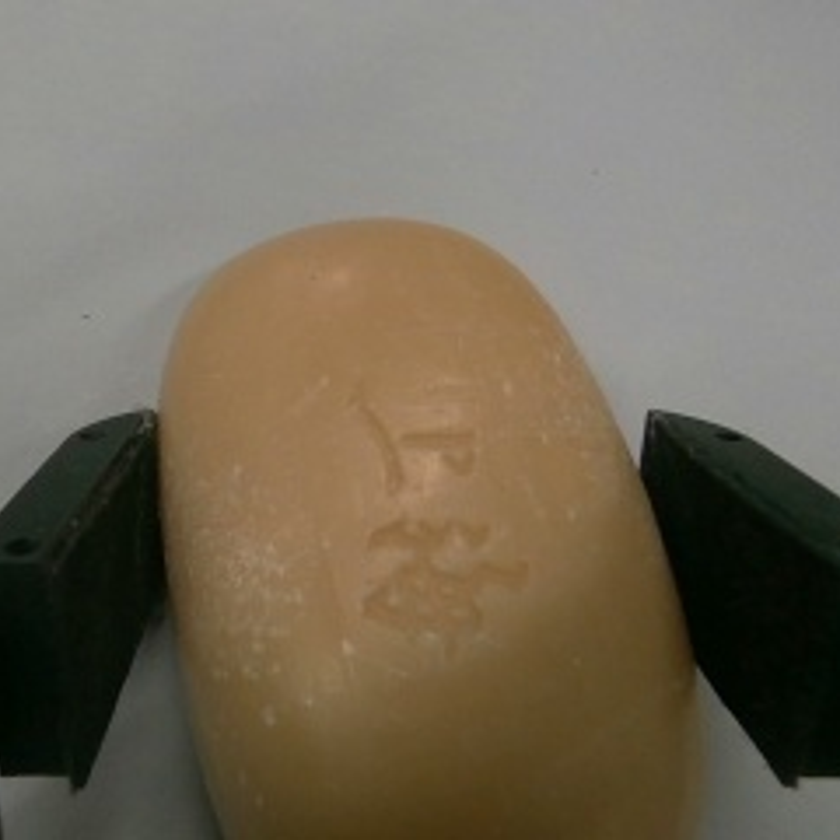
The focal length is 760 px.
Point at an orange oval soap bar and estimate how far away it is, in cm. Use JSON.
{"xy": [439, 666], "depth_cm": 6.6}
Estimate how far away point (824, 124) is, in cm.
14.1
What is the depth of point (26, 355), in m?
0.118
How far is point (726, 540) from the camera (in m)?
0.077
